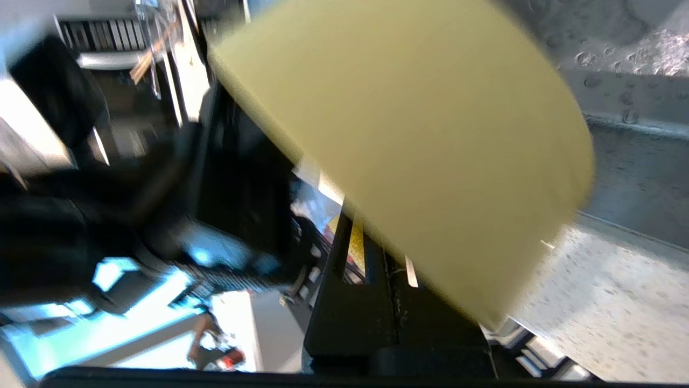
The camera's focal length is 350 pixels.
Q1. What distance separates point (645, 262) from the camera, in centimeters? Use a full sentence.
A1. Measured from the camera, point (645, 262) is 18.8 centimeters away.

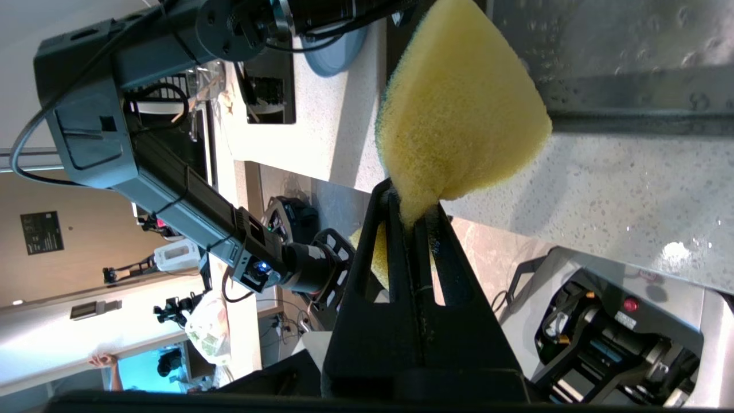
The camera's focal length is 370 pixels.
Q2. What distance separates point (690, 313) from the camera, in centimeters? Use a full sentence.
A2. Measured from the camera, point (690, 313) is 75.7 centimeters away.

